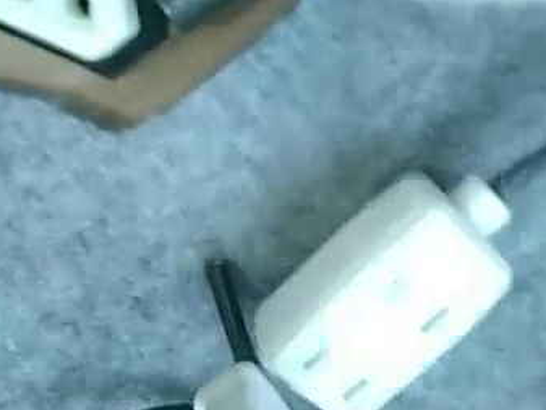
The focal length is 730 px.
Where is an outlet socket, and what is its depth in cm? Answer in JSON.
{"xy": [383, 316], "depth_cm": 15.2}
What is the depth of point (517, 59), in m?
0.152
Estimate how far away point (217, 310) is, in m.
0.164
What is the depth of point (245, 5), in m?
0.140
